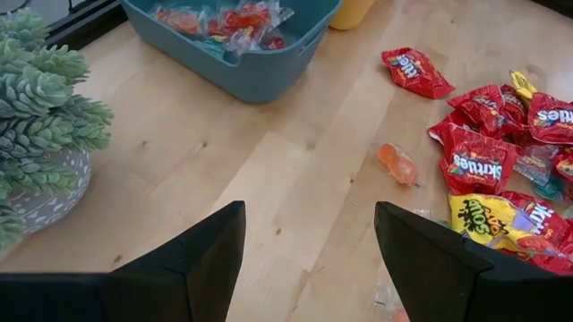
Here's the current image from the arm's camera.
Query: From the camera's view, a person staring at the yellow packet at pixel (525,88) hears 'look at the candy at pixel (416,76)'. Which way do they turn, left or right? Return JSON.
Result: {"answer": "left"}
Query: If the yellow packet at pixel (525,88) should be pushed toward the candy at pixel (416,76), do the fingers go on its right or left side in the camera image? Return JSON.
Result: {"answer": "right"}
